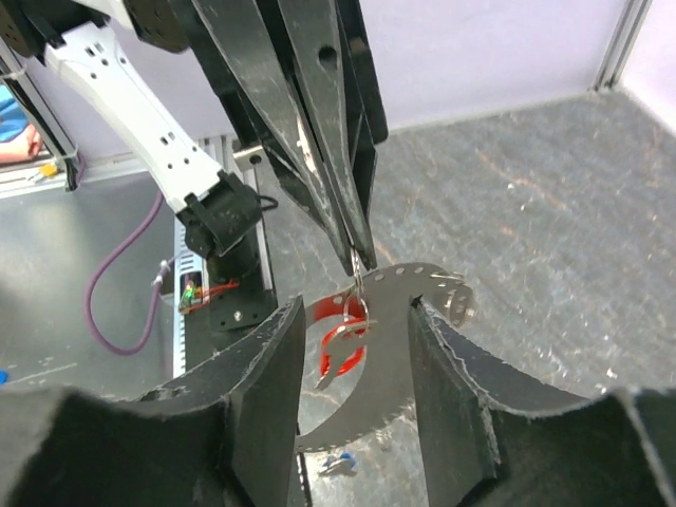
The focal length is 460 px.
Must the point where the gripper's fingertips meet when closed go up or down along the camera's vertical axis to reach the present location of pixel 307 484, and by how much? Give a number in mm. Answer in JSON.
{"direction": "down", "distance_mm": 211}

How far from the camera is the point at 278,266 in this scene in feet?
2.066

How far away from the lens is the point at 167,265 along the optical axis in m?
0.640

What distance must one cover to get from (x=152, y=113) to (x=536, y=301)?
0.493 meters

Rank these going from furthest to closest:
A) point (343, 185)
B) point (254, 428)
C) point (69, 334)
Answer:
point (69, 334) > point (343, 185) > point (254, 428)

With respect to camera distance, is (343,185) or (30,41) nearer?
(343,185)

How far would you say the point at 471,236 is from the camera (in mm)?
636

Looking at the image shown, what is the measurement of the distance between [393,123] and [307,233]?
34.4cm

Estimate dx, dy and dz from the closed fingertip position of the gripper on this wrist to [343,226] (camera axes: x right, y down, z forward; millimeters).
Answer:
(-4, -28, 27)

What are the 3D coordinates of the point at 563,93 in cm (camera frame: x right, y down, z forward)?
(44.1, -31.3, 86.7)

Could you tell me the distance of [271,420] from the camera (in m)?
0.089

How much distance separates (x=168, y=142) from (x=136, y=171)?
0.332 m

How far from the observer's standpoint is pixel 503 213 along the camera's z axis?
658 mm

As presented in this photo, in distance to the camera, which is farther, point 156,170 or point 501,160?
point 501,160

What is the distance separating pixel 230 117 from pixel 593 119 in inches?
30.58

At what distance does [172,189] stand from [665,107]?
83.1cm

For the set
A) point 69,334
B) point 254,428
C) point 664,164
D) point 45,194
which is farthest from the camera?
point 45,194

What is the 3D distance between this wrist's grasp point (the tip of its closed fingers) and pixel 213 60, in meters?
0.119

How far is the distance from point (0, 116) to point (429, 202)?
2.528ft

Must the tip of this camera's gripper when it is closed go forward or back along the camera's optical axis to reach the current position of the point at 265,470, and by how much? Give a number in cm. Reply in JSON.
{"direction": "back", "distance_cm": 6.5}

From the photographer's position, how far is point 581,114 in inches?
31.29

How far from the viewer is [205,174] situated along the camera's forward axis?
1.662 feet

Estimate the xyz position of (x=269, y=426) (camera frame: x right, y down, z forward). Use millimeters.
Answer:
(-13, 33, 88)

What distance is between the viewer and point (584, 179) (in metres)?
0.691

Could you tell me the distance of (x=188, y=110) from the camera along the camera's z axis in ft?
2.571

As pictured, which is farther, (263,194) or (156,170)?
(263,194)

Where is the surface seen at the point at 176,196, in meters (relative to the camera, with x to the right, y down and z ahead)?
(-0.171, -0.060, 0.495)
